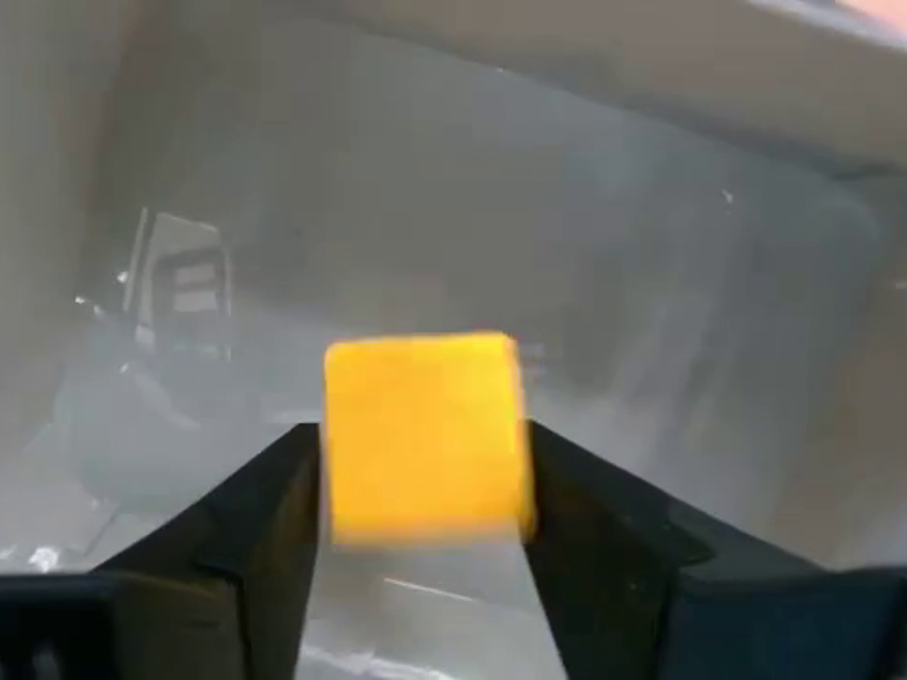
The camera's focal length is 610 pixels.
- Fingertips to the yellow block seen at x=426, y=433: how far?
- 1.0 inches
